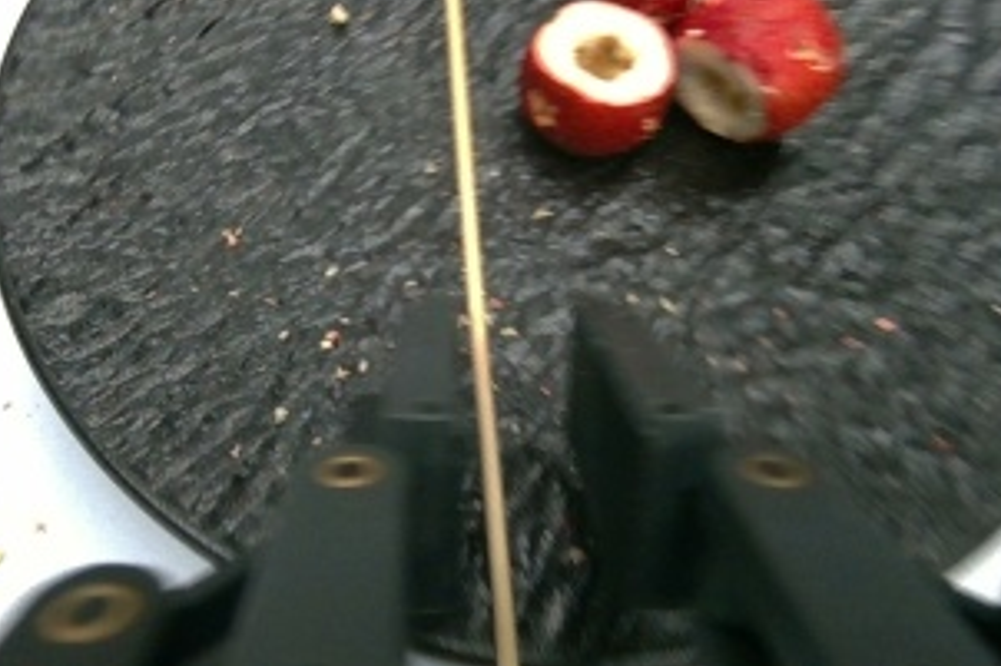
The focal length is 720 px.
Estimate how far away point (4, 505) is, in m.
0.121
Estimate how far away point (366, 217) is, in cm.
13.7
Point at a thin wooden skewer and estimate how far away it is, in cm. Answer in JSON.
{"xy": [492, 475], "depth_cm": 11.1}
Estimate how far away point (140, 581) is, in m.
0.062
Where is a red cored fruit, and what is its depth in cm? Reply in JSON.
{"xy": [598, 61], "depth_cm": 13.9}
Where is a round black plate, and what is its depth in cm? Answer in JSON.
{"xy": [866, 263], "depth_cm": 13.4}
